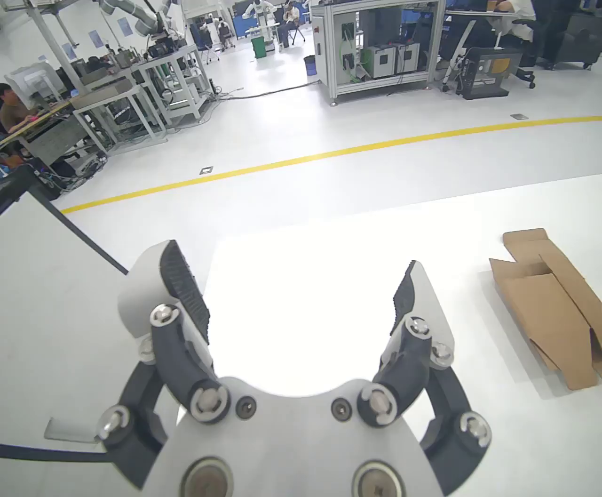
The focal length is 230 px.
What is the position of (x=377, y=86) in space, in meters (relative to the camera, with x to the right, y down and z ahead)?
(0.939, -1.856, 2.443)

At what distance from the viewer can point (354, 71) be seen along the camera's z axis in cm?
241.2

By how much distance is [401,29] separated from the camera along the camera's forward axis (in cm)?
289.1

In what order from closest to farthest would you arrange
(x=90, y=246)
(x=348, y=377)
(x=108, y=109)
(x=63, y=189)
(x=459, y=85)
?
(x=348, y=377)
(x=90, y=246)
(x=459, y=85)
(x=63, y=189)
(x=108, y=109)

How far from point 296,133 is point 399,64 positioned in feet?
4.512

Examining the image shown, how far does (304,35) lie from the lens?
611.9 cm

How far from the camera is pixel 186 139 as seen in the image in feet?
9.214

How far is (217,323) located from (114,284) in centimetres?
30.4

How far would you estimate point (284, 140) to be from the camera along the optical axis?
225.2 cm

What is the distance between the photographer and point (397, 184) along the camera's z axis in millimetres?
1520

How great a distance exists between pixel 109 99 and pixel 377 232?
3.745 meters

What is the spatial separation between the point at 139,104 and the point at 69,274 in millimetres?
4072

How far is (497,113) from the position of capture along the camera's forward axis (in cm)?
191.1

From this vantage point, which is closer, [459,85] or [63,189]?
[459,85]

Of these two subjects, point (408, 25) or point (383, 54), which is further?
point (408, 25)

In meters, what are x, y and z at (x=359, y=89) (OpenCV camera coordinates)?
(0.735, -1.830, 2.463)

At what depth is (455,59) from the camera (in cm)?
213.6
